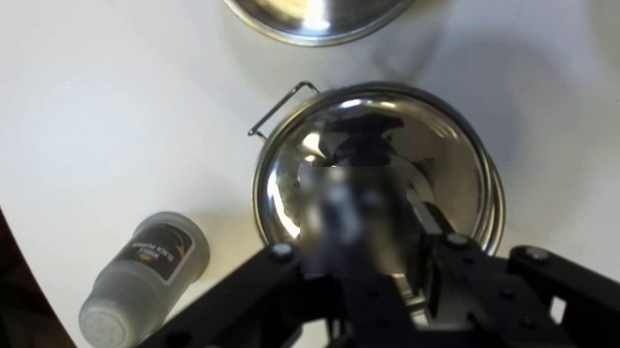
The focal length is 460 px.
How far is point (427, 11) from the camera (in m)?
0.20
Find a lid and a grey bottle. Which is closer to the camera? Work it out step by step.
Lid: at (370, 124), depth ≈ 17.5 cm
Grey bottle: at (143, 280), depth ≈ 21.2 cm
Comparison: 17.5 < 21.2
Answer: lid
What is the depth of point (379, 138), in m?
0.17
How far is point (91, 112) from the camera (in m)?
0.25
